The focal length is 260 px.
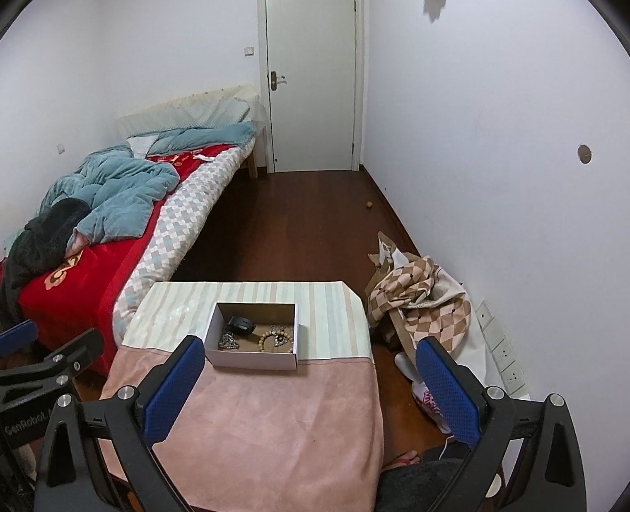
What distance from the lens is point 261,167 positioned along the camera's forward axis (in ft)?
7.915

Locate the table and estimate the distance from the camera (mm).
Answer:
[270,431], 359 mm

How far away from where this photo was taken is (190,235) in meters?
0.860

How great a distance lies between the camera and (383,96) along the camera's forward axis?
1578 mm

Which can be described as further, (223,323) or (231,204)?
(231,204)

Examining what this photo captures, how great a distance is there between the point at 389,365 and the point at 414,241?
0.754 meters

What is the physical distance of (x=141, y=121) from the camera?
180.6cm

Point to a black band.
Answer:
(241, 325)

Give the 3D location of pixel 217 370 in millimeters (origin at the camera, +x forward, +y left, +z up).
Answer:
(448, 194, -228)

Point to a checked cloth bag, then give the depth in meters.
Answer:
(419, 303), 0.849 meters

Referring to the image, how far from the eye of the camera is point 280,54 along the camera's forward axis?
1.700 meters

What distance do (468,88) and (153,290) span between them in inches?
50.20

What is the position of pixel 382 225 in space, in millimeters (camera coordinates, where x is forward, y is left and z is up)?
(1692, -462, 209)

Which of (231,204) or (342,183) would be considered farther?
(342,183)

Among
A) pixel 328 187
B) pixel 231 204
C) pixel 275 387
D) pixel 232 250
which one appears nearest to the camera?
pixel 275 387

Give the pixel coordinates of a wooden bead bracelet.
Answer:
(275,341)

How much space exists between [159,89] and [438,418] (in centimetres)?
301.9

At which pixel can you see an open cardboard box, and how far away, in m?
[252,359], 0.428 m

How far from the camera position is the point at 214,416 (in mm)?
371

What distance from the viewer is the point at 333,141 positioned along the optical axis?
90.02 inches

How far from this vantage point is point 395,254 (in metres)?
1.070

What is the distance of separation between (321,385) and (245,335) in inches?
7.64
